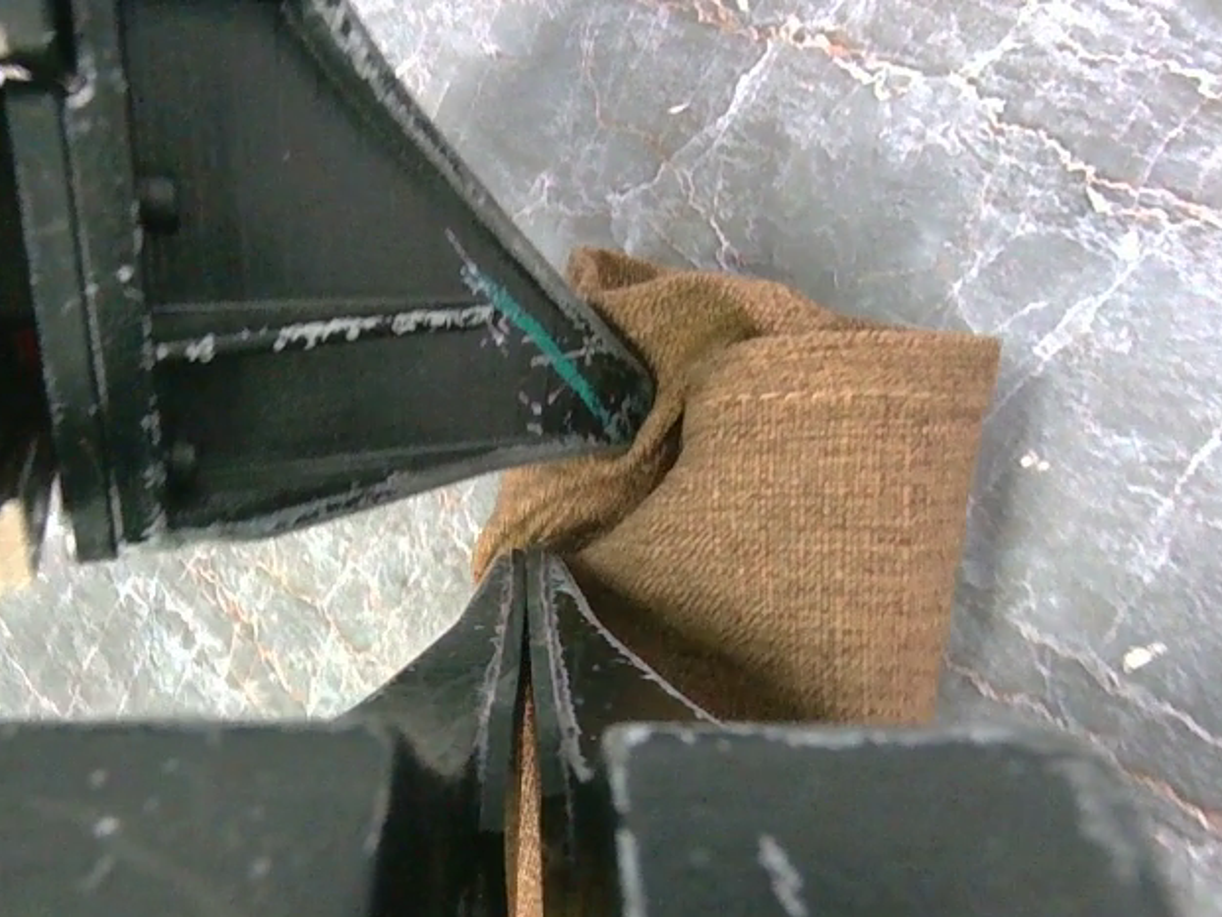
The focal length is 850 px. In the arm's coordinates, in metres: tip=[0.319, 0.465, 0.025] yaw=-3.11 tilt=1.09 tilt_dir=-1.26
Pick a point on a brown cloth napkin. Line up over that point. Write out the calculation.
Brown cloth napkin: at (758, 536)
Spot straight below the gripper: (527, 570)
Error right in the image ≈ 0.044 m
Error up in the image ≈ 0.004 m
Image right, in the arm's axes = (cos(yaw), sin(yaw)) = (cos(-3.11), sin(-3.11)) = (-1.000, -0.032)
Image up, in the arm's axes = (-sin(yaw), cos(yaw)) = (0.032, -1.000)
Move = error right × image right + error up × image up = 0.044 × (-1.000, -0.032) + 0.004 × (0.032, -1.000) = (-0.044, -0.005) m
Goal = tip + move = (0.319, 0.465) + (-0.044, -0.005) = (0.275, 0.460) m
Distance to move = √((-0.044)² + (-0.005)²) = 0.044 m
Lined up before the move (within 0.02 m)? 0.044 ≥ 0.02, so no
